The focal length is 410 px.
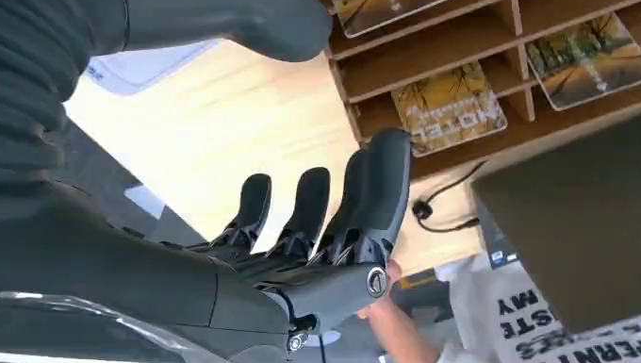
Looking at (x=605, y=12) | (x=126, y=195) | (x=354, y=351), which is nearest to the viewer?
(x=605, y=12)

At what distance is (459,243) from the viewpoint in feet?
1.955

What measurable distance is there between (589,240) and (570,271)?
0.038m

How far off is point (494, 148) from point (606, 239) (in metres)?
0.175

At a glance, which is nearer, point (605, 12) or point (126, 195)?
point (605, 12)

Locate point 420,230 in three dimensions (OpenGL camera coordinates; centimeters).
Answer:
(13.6, -6.7, -54.8)

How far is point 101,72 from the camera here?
0.893 ft

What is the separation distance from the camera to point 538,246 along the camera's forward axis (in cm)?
35.1

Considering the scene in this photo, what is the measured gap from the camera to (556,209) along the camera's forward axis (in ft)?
1.244

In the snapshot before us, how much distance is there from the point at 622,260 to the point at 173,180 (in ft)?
1.291

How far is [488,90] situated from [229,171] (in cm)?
26.5

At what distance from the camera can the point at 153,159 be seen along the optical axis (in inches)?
15.03

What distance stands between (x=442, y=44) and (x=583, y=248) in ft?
0.736

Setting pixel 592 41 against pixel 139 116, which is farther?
pixel 139 116

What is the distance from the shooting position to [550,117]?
228mm

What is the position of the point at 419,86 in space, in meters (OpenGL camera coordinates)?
(0.056, 0.054, -0.229)

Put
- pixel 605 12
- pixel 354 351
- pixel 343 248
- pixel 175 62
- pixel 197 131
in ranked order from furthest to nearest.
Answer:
pixel 354 351
pixel 197 131
pixel 175 62
pixel 605 12
pixel 343 248

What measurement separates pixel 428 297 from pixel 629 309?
257.4 centimetres

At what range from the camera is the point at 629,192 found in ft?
1.159

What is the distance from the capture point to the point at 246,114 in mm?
360

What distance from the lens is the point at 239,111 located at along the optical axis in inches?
14.03

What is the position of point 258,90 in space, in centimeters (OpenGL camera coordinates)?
(-5.1, 7.5, -34.2)

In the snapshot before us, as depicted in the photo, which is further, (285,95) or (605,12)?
(285,95)
